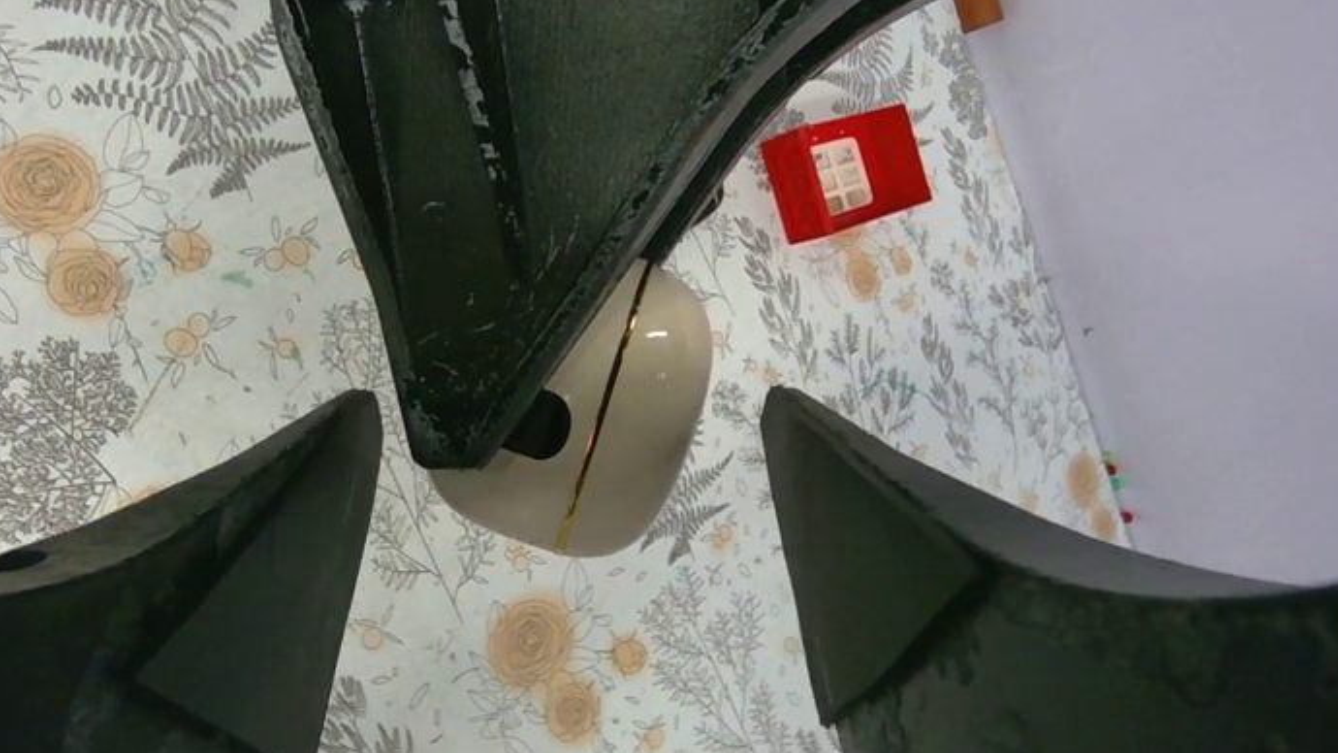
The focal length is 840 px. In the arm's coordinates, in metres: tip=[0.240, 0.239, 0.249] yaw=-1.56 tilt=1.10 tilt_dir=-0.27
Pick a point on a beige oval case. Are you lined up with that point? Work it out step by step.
Beige oval case: pixel (574, 503)
Going straight down, the gripper lands at: (569, 407)
Gap right in the image ~ -0.004 m
Gap up in the image ~ -0.016 m
Image right, in the arm's axes = (cos(yaw), sin(yaw)) = (cos(-1.56), sin(-1.56)) = (0.011, -1.000)
Image up, in the arm's axes = (-sin(yaw), cos(yaw)) = (1.000, 0.011)
Move = gap right * image right + gap up * image up = -0.004 * (0.011, -1.000) + (-0.016) * (1.000, 0.011) = (-0.016, 0.004) m
Target = tip + move = (0.240, 0.239) + (-0.016, 0.004) = (0.224, 0.243) m
Distance to move = sqrt((-0.016)**2 + 0.004**2) = 0.016 m
Lined up (within 0.02 m)? 0.016 < 0.02, so yes
